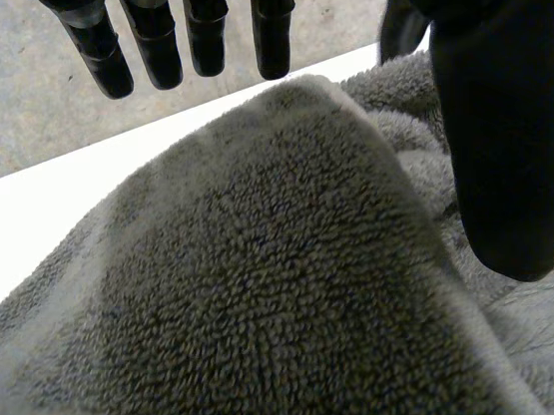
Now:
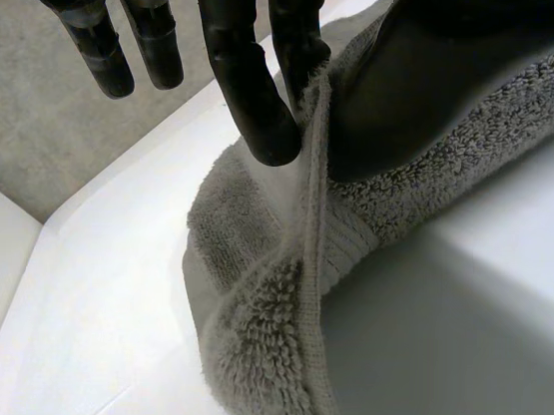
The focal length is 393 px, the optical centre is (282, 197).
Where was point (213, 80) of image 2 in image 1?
[120, 134]
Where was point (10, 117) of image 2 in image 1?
out of view
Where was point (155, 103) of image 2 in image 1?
[43, 139]
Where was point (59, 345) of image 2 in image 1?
out of view
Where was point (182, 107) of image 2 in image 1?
[74, 152]
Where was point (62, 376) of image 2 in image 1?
out of view
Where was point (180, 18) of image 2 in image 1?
hidden
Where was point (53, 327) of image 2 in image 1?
out of view
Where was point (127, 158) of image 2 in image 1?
out of view
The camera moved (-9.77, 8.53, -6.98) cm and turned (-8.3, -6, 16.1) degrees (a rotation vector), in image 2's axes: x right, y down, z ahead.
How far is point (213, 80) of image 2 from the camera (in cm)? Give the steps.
Same point in image 1: (120, 134)
Lens distortion: small
With the camera's turn undone = (120, 134) rotated by (8.3, 6, -16.1) degrees = (144, 120)
Shift in x = 144 - 213 = -69 px
Pixels from centre = 144 - 282 = -138 px
Depth = (focal length · move right - pixels from centre · move ahead) / shift = (393 · (-9.77) - (-138) · (-6.98)) / (-69) = (-3839.61 - 963.24) / (-69) = -4802.85 / (-69) = 69.6 cm
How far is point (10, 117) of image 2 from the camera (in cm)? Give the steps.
Same point in image 1: out of view, so can't triangulate
Estimated depth ≈ 60.4 cm
